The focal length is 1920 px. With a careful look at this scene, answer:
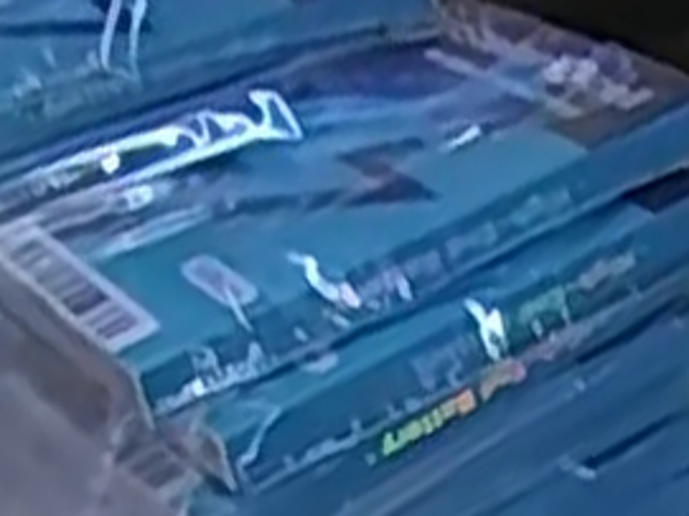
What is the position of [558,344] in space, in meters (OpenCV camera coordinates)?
(0.041, 0.017, 0.367)

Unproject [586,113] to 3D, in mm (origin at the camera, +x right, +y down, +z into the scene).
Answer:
(48, -29, 380)

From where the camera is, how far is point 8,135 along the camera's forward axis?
394 mm

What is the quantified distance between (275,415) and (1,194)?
0.275 feet

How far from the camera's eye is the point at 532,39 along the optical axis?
405 millimetres

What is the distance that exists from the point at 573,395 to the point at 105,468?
3.76 inches

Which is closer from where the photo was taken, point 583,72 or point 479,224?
point 479,224

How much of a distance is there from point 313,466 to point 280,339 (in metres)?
0.023

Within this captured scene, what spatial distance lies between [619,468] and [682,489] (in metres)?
0.021

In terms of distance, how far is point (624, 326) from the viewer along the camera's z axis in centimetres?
37.5

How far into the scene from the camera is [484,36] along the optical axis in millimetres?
415

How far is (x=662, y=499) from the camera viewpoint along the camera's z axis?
0.406 m

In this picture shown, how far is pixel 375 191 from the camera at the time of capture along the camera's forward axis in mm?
359

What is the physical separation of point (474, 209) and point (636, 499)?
85 mm

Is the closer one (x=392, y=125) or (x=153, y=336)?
(x=153, y=336)

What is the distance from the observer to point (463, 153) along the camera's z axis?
1.202 feet

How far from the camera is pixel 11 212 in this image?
0.381 meters

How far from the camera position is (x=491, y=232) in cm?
35.6

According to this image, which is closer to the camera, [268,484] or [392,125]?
[268,484]

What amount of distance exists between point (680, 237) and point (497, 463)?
5.7 centimetres

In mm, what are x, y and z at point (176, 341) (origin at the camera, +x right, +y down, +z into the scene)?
(-29, 14, 331)
